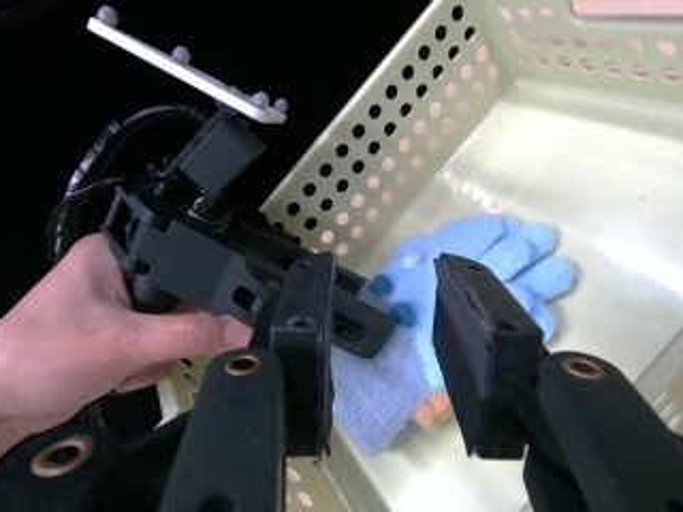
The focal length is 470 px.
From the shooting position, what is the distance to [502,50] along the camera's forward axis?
0.949 feet

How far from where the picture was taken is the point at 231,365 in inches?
2.76

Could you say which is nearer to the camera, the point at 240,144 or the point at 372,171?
the point at 240,144

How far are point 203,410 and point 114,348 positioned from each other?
169 millimetres

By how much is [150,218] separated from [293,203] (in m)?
0.103

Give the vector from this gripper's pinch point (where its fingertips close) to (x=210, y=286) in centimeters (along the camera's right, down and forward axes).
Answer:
(-6.2, 0.6, 7.6)

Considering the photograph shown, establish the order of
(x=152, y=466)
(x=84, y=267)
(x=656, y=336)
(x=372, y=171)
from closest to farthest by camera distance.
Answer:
1. (x=152, y=466)
2. (x=656, y=336)
3. (x=84, y=267)
4. (x=372, y=171)

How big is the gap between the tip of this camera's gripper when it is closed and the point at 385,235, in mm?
203

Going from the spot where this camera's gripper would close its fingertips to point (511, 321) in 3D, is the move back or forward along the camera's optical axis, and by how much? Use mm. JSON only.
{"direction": "back", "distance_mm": 37}

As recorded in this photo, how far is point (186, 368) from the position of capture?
25.9 cm

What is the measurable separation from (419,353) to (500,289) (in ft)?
0.472

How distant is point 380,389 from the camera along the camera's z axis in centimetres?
22.0

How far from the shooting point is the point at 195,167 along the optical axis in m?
0.202

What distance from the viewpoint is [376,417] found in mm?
216

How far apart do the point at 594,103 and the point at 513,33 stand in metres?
0.062

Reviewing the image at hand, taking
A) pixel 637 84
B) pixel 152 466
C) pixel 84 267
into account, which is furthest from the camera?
pixel 637 84

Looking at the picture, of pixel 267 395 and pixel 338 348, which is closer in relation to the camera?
pixel 267 395

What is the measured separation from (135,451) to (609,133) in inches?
10.54

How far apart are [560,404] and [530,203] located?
21.4cm

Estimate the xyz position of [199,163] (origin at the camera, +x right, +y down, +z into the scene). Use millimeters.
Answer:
(-62, -40, 201)

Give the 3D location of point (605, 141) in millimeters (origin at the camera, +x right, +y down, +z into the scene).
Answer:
(140, -61, 246)

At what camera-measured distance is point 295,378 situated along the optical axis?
73 millimetres

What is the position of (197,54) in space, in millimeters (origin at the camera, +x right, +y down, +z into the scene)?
(-237, -332, 758)

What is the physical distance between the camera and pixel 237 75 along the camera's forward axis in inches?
31.27

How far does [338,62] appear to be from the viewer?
820 millimetres

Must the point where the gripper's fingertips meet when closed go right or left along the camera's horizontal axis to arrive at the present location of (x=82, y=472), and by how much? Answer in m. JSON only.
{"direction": "left", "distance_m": 0.038}

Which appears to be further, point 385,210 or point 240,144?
point 385,210
